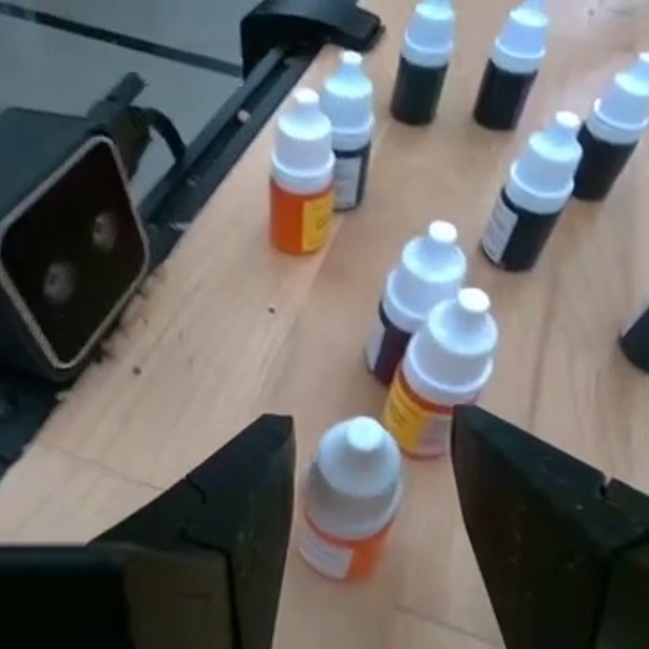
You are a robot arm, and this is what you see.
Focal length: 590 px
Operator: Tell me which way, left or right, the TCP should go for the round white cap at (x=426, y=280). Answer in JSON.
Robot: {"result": "right"}
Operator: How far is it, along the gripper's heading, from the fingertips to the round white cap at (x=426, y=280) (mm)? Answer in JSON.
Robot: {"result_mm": 22}
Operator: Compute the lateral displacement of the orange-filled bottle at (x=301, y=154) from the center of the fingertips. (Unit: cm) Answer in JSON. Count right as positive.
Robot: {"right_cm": -1.5}
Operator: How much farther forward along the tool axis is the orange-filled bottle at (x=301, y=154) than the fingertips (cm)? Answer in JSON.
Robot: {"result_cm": 6.5}
